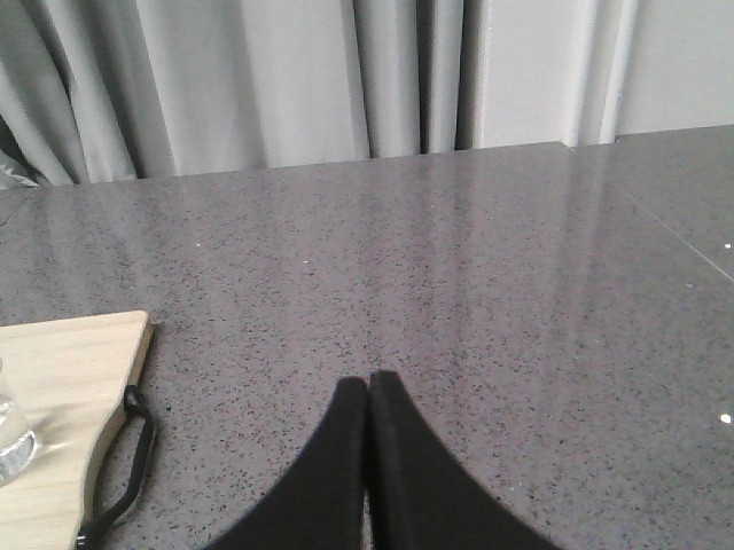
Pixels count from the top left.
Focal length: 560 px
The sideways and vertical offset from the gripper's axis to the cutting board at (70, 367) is 201 millimetres to the left and 130 millimetres down.
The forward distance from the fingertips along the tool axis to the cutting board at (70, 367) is 239 millimetres.
